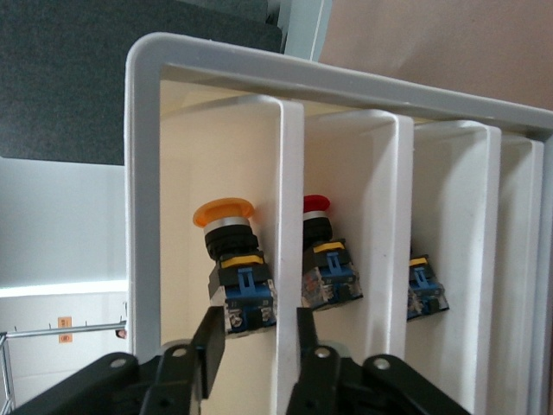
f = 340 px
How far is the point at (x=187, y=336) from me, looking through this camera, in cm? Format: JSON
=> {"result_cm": 32.0}
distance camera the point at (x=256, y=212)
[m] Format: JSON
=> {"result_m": 0.204}
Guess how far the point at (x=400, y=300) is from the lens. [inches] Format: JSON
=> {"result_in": 7.4}
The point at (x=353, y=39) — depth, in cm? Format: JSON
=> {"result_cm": 50.2}
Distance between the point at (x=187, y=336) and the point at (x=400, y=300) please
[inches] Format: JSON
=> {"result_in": 8.5}
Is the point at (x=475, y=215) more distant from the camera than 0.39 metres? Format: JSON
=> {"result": false}
